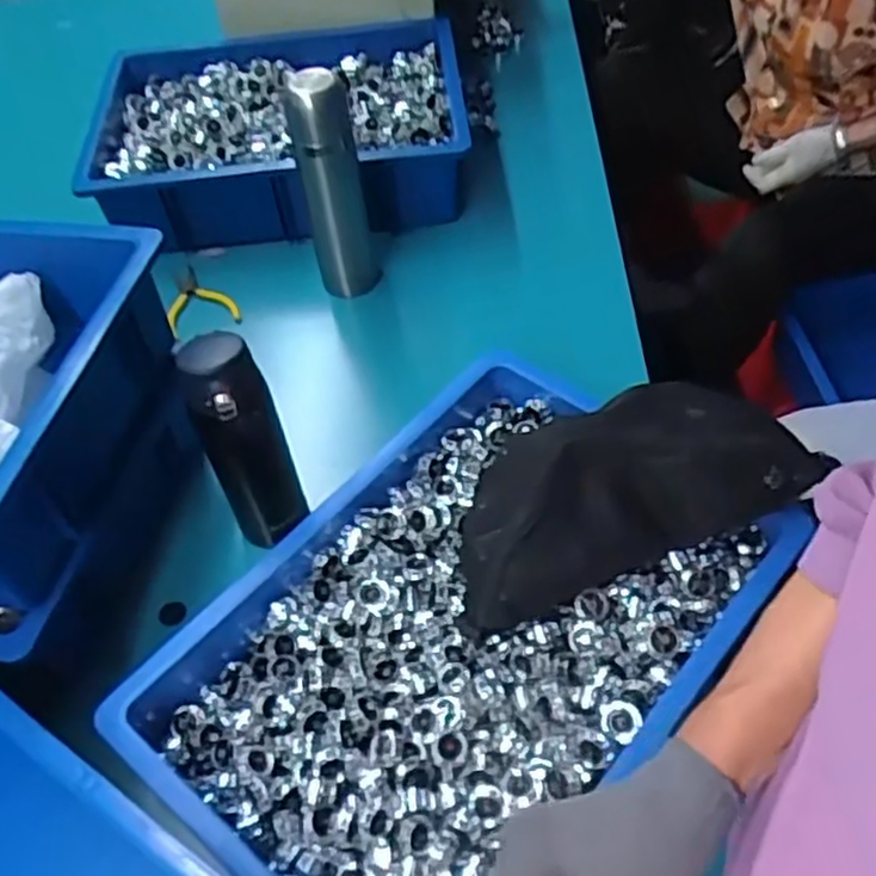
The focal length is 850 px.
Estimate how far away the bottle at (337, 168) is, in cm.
89.8
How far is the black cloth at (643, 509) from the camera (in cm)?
65.8
